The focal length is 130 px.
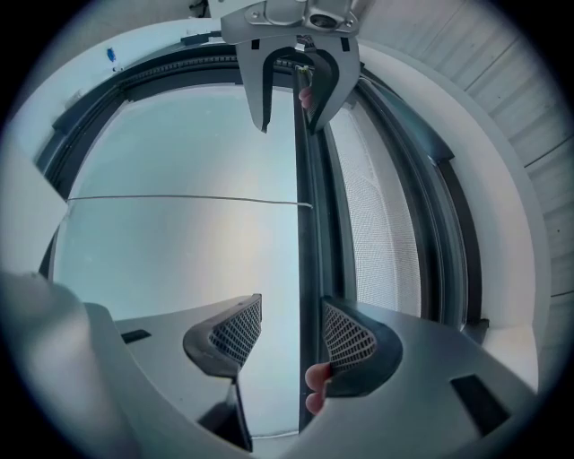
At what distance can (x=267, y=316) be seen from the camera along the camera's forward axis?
0.491ft

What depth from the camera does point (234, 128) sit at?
0.690ft

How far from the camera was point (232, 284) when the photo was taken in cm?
14.6

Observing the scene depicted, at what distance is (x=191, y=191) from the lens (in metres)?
0.16

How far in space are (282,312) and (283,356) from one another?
2.47 inches

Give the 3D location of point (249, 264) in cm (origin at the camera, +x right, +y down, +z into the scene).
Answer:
(-4.6, 4.0, 15.4)

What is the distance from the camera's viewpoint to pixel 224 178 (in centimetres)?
18.3

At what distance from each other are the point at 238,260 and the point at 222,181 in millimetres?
117

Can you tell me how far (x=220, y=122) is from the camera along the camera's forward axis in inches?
8.18

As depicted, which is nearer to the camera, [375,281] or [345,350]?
[345,350]

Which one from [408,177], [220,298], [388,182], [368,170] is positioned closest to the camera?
[220,298]

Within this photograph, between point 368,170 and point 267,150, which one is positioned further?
point 368,170

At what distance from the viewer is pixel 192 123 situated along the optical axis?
0.20 metres

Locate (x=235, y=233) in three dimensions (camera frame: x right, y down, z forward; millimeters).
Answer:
(-66, 4, 160)

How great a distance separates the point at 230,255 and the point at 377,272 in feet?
0.74

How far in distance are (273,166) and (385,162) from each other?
0.22 m

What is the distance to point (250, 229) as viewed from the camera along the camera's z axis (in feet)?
0.54
